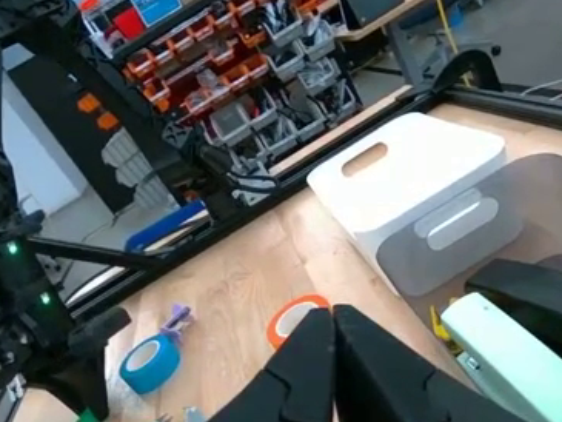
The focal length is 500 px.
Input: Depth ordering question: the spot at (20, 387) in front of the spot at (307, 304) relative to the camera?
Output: no
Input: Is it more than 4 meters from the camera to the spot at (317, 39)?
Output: no
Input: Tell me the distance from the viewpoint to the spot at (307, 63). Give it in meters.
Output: Estimated at 2.30 meters.
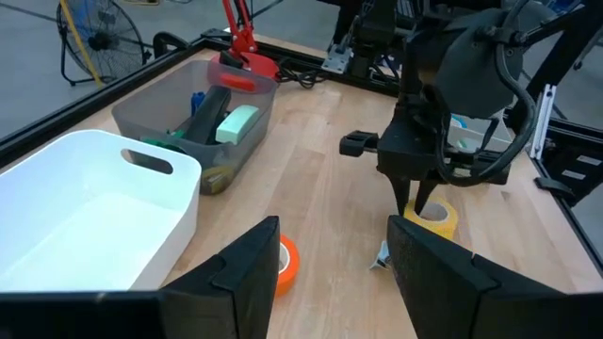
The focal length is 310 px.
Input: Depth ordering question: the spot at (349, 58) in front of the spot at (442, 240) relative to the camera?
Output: no
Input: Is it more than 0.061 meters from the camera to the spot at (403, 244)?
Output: yes
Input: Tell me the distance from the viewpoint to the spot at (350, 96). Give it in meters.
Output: Estimated at 0.64 meters.
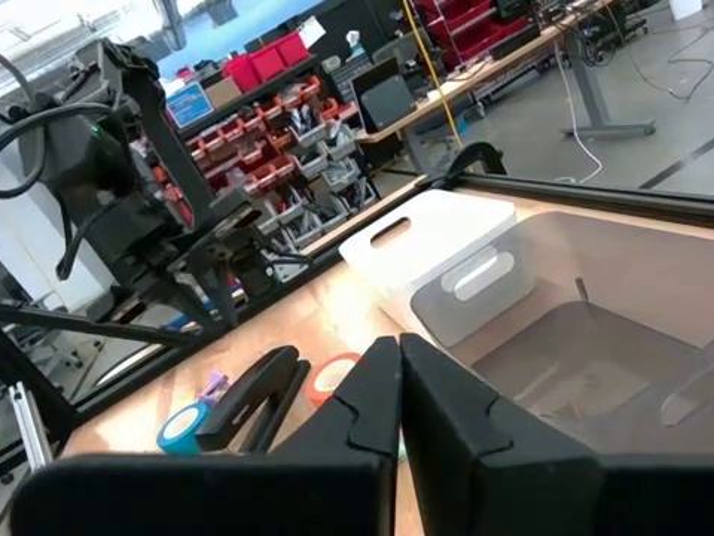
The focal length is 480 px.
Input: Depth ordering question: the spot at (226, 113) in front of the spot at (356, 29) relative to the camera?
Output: yes
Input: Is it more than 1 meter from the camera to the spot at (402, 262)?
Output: no
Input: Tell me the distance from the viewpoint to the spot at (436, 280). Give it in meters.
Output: Estimated at 0.39 meters.
